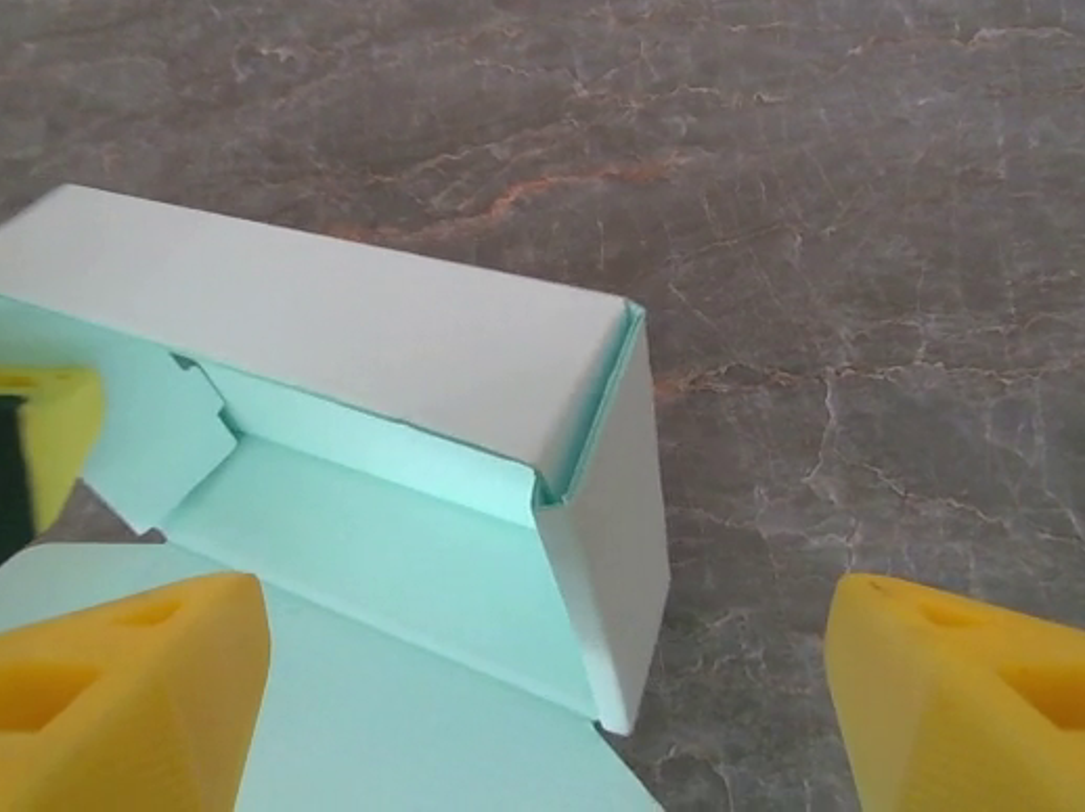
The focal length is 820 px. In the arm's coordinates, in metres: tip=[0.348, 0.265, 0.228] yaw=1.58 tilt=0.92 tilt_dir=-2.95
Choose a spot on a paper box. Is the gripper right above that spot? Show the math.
Paper box: at (327, 329)
Where the gripper would land: (658, 650)
Offset right in the image ≈ -0.046 m
Offset up in the image ≈ 0.049 m
Image right, in the arm's axes = (cos(yaw), sin(yaw)) = (cos(1.58), sin(1.58)) = (-0.009, 1.000)
Image up, in the arm's axes = (-sin(yaw), cos(yaw)) = (-1.000, -0.009)
Move = offset right × image right + offset up × image up = -0.046 × (-0.009, 1.000) + 0.049 × (-1.000, -0.009) = (-0.049, -0.046) m
Goal = tip + move = (0.348, 0.265) + (-0.049, -0.046) = (0.299, 0.219) m
Distance to move = √((-0.049)² + (-0.046)²) = 0.067 m
Lined up (within 0.02 m)? 0.067 ≥ 0.02, so no
